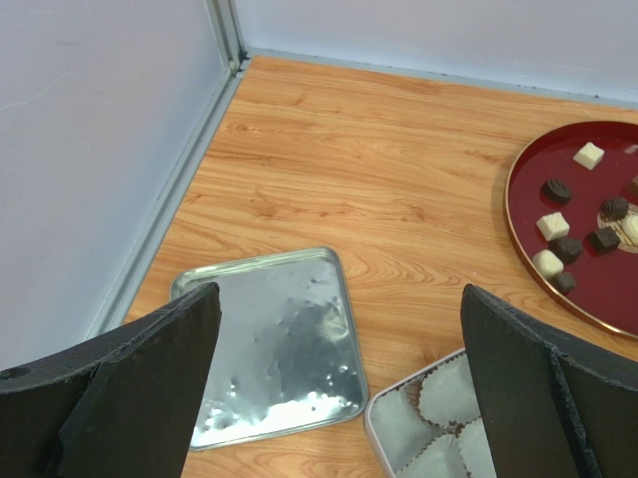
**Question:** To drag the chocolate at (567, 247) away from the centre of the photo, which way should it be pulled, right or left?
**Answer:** Right

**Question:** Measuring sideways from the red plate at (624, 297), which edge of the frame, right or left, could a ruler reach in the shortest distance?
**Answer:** Right

